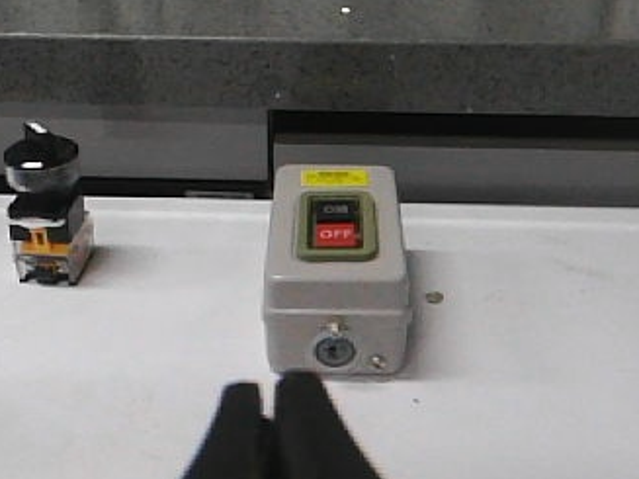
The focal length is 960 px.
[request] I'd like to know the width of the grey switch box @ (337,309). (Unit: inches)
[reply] 2.2 inches
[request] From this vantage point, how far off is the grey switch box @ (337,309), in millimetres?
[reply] 382 millimetres
